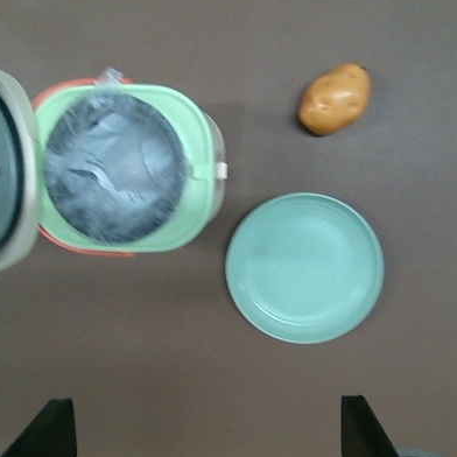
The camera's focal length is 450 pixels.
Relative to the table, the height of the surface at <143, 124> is 19 centimeters.
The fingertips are 45 centimeters off the table.
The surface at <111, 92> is 18 centimeters above the table.
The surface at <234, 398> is 0 centimeters above the table.
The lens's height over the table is 59 centimeters.
